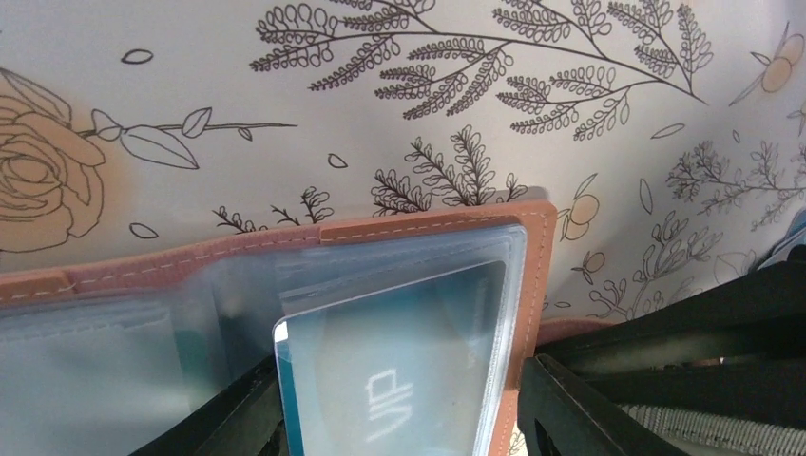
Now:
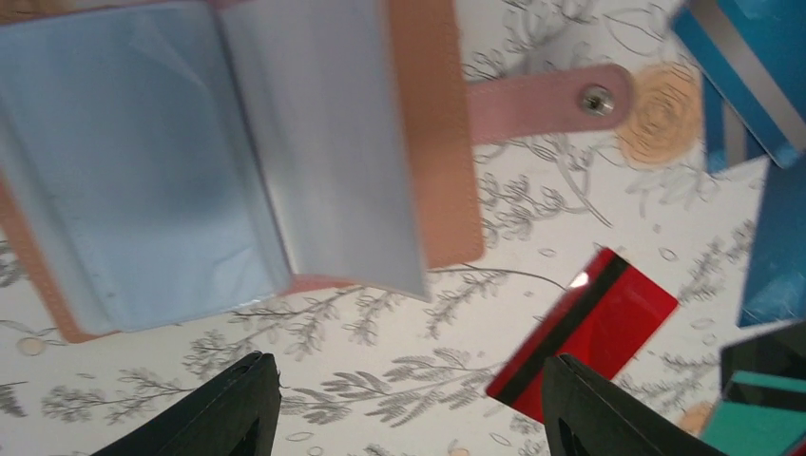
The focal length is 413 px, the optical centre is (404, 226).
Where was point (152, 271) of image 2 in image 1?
out of view
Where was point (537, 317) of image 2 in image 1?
out of view
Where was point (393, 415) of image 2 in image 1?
out of view
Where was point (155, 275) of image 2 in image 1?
out of view
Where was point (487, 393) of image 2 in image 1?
out of view
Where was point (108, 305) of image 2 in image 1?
out of view
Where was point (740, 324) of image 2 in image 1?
out of view
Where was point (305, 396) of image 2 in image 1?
out of view
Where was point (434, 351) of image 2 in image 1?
out of view
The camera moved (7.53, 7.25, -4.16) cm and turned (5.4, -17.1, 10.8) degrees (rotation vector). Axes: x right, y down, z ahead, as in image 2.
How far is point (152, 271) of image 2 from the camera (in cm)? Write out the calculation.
In image 1: out of view, so can't triangulate
Depth by eye ≈ 13.3 cm
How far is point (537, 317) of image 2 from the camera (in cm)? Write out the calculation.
In image 1: out of view, so can't triangulate
Depth by eye ≈ 18.0 cm
